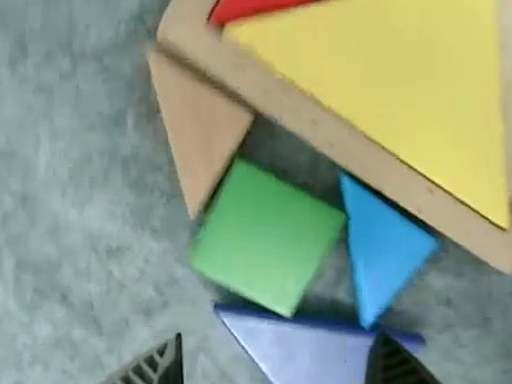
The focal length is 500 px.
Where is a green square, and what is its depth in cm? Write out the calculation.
Position in the image: (268, 237)
Edges: (208, 209), (317, 267)
Span in the image = sqrt((317 - 208)^2 + (267 - 209)^2) = 123 px
Real span: about 3.6 cm
Depth = focal length * real span / span in the image = 500 * 3.6 / 123 = 14.6 cm
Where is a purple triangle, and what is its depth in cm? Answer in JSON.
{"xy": [313, 356], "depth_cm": 15.9}
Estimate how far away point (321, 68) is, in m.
0.130
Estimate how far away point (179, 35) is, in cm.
12.4
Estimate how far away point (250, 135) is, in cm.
14.7
